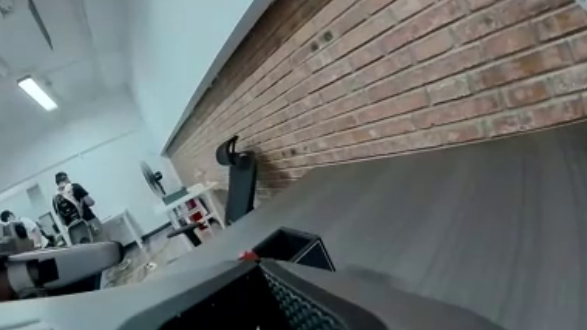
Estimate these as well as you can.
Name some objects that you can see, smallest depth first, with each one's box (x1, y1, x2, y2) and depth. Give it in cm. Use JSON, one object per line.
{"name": "black box", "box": [252, 228, 335, 271], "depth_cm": 32.9}
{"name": "black office chair", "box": [167, 136, 258, 247], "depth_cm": 130.9}

